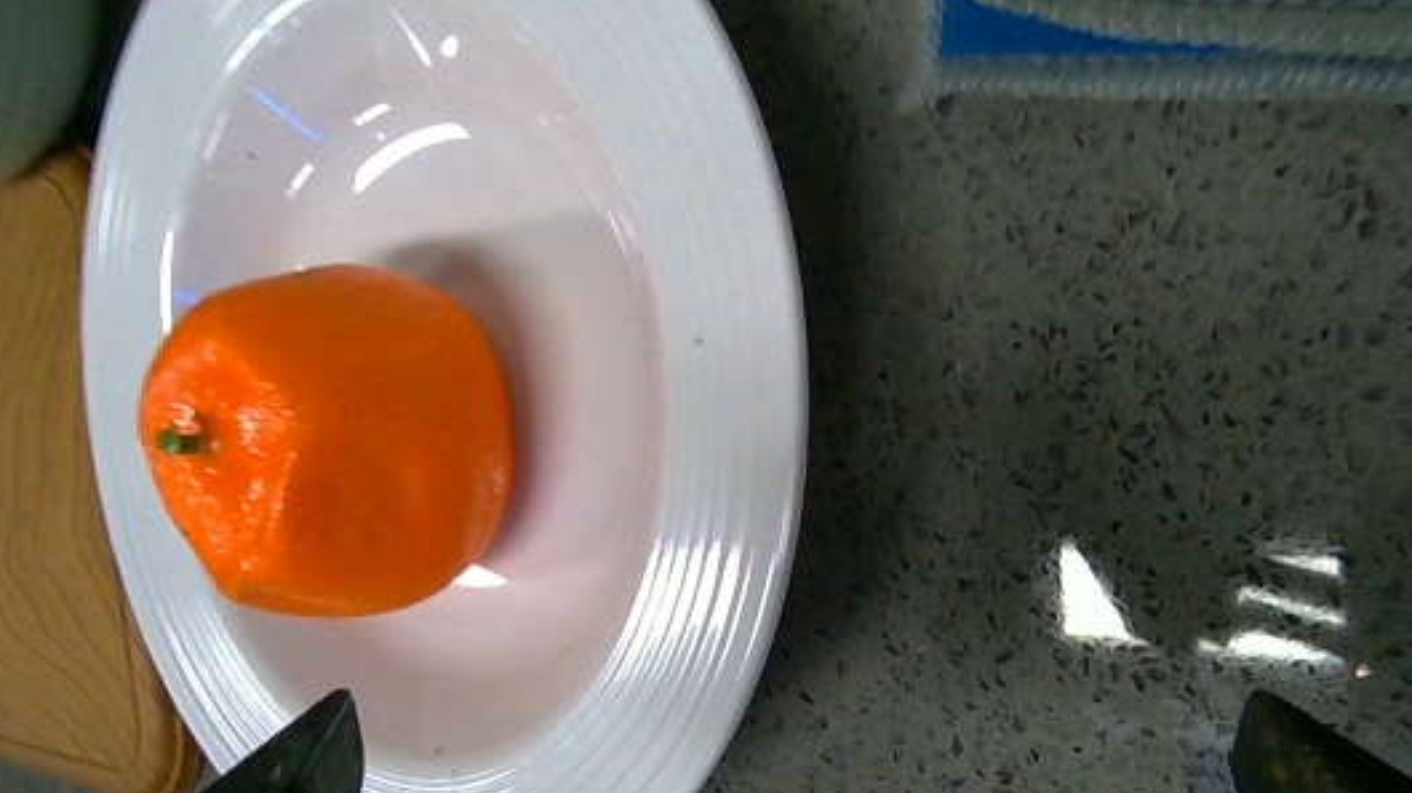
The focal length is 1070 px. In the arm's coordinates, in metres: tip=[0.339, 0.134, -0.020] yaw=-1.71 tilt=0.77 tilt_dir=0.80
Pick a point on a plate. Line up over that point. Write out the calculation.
Plate: at (423, 52)
Where the gripper would land: (1068, 585)
Error right in the picture ≈ -0.130 m
Error up in the picture ≈ 0.097 m
Picture right, in the arm's axes = (cos(yaw), sin(yaw)) = (cos(-1.71), sin(-1.71)) = (-0.139, -0.990)
Picture up, in the arm's axes = (-sin(yaw), cos(yaw)) = (0.990, -0.139)
Move = error right × picture right + error up × picture up = -0.130 × (-0.139, -0.990) + 0.097 × (0.990, -0.139) = (0.114, 0.115) m
Target = tip + move = (0.339, 0.134) + (0.114, 0.115) = (0.453, 0.249) m
Length of the move = √(0.114² + 0.115²) = 0.162 m
Lined up to begin with (within 0.02 m)? 0.162 ≥ 0.02, so no
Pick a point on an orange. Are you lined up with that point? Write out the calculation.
Orange: at (326, 425)
Where the gripper would land: (1068, 585)
Error right in the picture ≈ -0.113 m
Error up in the picture ≈ 0.022 m
Picture right, in the arm's axes = (cos(yaw), sin(yaw)) = (cos(-1.71), sin(-1.71)) = (-0.139, -0.990)
Picture up, in the arm's axes = (-sin(yaw), cos(yaw)) = (0.990, -0.139)
Move = error right × picture right + error up × picture up = -0.113 × (-0.139, -0.990) + 0.022 × (0.990, -0.139) = (0.037, 0.109) m
Target = tip + move = (0.339, 0.134) + (0.037, 0.109) = (0.376, 0.243) m
Length of the move = √(0.037² + 0.109²) = 0.115 m
Lined up (within 0.02 m)? 0.115 ≥ 0.02, so no
